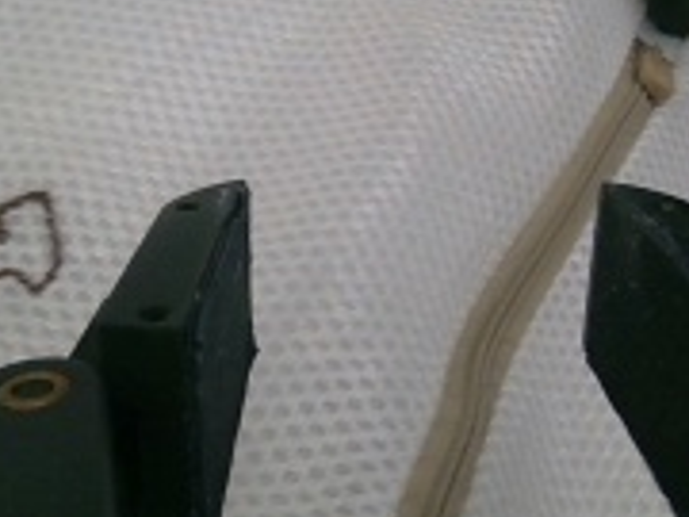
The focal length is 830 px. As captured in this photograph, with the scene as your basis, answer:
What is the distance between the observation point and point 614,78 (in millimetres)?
224

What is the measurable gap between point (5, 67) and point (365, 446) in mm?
107

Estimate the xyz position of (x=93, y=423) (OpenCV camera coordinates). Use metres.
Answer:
(-0.021, 0.014, 0.069)

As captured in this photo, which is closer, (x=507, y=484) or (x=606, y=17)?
(x=507, y=484)

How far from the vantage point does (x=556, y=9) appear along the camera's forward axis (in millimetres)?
228

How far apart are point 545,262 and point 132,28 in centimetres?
10.9

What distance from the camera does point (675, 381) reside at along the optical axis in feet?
0.275

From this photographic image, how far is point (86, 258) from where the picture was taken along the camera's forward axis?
0.162 m

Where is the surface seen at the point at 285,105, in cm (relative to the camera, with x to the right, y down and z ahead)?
(-1.4, -3.5, 18.8)

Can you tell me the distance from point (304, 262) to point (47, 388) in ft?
0.346

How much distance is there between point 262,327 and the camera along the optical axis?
17.0 cm

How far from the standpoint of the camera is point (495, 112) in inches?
8.25

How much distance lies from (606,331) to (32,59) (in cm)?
13.1

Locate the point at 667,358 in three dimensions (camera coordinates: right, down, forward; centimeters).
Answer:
(3.3, 1.0, 8.6)

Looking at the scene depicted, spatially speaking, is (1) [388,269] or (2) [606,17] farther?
(2) [606,17]

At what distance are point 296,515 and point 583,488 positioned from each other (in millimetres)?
63

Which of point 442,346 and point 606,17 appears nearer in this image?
point 442,346

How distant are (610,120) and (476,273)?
0.208 ft

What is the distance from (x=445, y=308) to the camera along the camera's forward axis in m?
0.185

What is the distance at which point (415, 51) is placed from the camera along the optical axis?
8.10 inches

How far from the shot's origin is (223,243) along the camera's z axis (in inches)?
3.72
